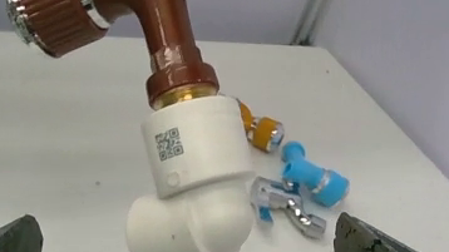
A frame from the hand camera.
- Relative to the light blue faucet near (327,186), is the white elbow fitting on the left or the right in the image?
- left
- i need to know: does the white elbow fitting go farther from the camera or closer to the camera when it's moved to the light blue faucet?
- farther
